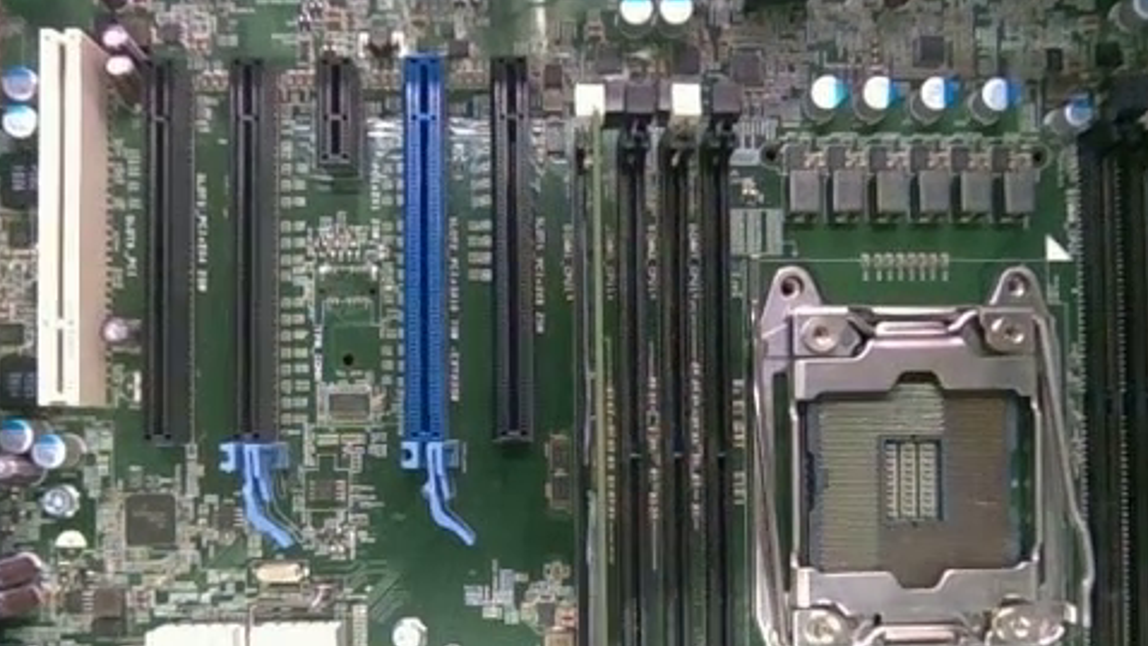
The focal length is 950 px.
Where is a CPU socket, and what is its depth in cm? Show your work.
Pixel: (918, 512)
Edges: (752, 482), (1071, 475)
Apparent size = sqrt((1071 - 752)**2 + (482 - 475)**2) = 319 px
Real size ~ 7.8 cm
Depth = focal length * real size / apparent size = 950 * 7.8 / 319 = 23.2 cm
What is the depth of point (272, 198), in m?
0.23
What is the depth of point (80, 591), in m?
0.23
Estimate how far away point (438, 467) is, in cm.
21.6
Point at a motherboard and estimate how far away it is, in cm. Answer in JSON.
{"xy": [671, 306], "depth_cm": 23.0}
